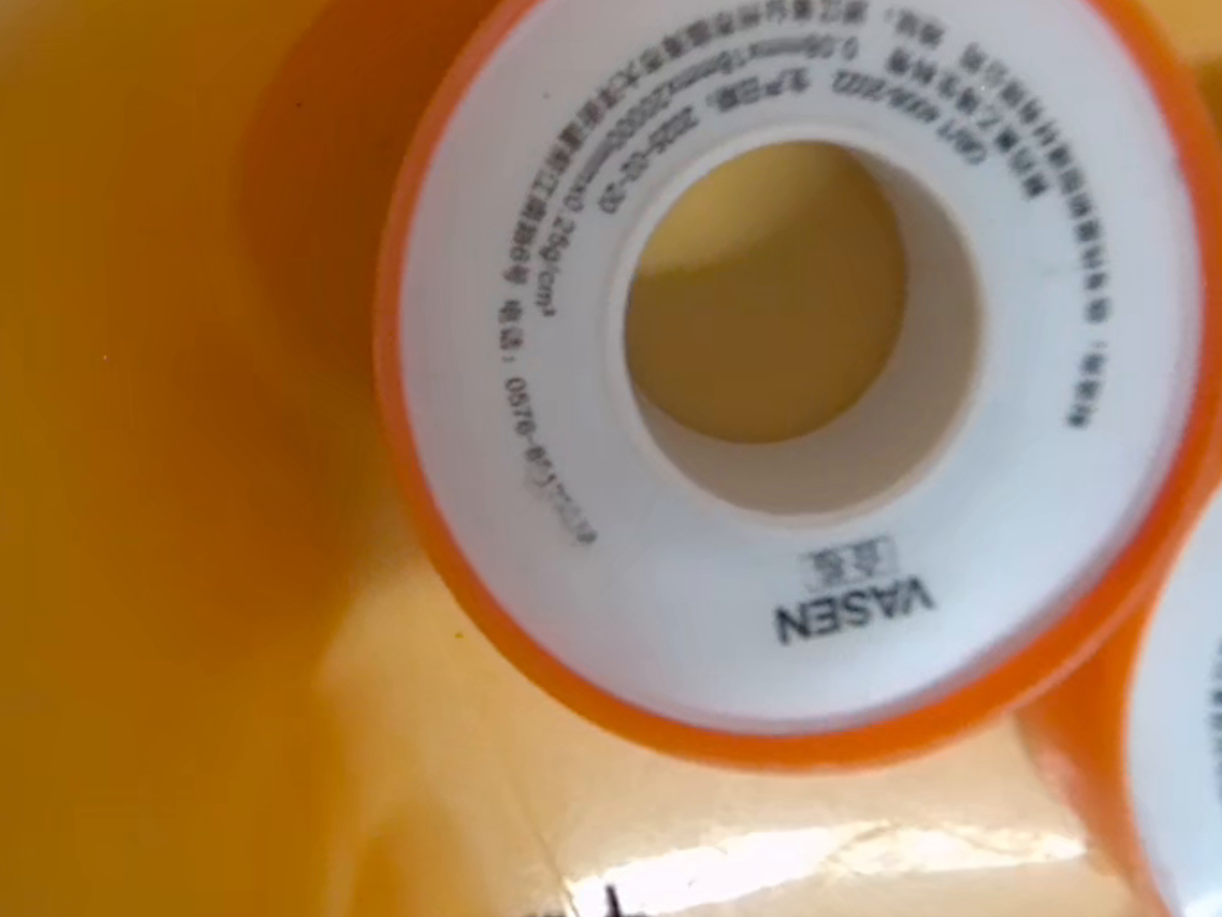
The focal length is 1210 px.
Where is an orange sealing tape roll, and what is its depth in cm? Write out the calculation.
Pixel: (822, 594)
Endpoints: (448, 81), (1158, 543)
Size in the image = √((1158 − 448)² + (543 − 81)²) = 847 px
Actual size ≈ 7.0 cm
Distance from the camera = focal length × actual size ÷ size in the image = 1210 × 7.0 ÷ 847 = 10.0 cm
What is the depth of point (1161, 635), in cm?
10.6
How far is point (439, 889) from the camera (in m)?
0.131
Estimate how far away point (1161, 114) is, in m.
0.097
